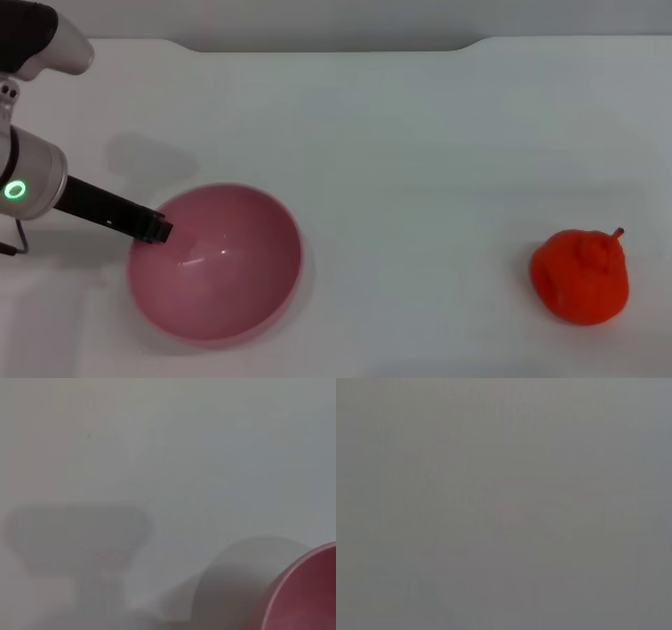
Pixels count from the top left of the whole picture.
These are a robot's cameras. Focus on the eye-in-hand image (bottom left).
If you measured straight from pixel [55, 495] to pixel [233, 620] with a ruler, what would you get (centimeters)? approx. 16.1 cm
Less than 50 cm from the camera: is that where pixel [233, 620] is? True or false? true
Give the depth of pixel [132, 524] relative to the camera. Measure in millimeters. approx. 248 mm
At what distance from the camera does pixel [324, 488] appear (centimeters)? approx. 29.9 cm
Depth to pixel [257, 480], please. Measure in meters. approx. 0.289 m
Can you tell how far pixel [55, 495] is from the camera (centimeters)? approx. 24.6 cm
